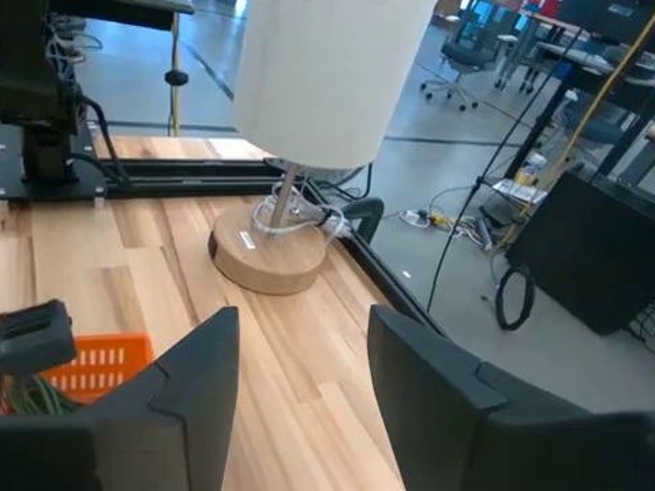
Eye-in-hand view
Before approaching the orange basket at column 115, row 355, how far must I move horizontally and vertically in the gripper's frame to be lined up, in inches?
left 5.1 / down 5.7
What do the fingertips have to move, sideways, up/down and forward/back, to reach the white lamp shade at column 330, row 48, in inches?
right 1.6 / up 3.2 / forward 11.3
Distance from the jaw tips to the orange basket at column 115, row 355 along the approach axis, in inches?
7.8
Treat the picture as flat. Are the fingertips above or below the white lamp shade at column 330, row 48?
below
